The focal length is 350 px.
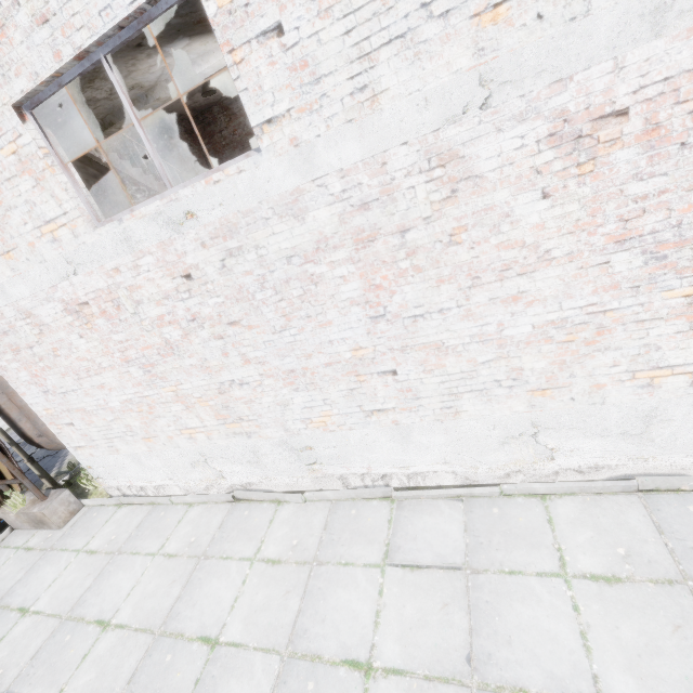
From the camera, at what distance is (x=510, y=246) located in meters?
3.30

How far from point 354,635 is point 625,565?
115 inches

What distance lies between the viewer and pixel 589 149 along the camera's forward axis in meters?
2.81

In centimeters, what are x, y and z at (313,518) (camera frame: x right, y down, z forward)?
(-51, 266, 538)

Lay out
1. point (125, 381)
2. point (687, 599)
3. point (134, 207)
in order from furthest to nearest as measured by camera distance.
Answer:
point (125, 381)
point (134, 207)
point (687, 599)

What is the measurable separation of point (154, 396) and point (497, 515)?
539 centimetres

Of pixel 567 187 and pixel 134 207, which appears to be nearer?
pixel 567 187

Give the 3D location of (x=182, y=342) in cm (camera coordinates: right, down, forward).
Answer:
(-233, -5, 493)

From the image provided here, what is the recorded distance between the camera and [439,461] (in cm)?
489

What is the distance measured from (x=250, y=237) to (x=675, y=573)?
548 centimetres

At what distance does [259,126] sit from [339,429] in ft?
12.5

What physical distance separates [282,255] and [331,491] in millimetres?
3750

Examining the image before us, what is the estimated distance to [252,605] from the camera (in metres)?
4.49

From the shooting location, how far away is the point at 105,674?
4.36m

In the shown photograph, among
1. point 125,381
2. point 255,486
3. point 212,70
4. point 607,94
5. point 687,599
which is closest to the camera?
point 607,94

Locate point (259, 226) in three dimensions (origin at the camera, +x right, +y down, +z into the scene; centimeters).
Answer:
(-96, -131, 380)

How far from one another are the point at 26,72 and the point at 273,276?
3205 millimetres

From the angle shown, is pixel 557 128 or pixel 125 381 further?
pixel 125 381

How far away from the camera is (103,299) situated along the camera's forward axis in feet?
16.0

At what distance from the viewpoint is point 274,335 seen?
176 inches

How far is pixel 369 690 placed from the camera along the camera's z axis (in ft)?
11.0

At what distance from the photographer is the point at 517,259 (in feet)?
11.0

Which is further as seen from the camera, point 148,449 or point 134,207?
point 148,449
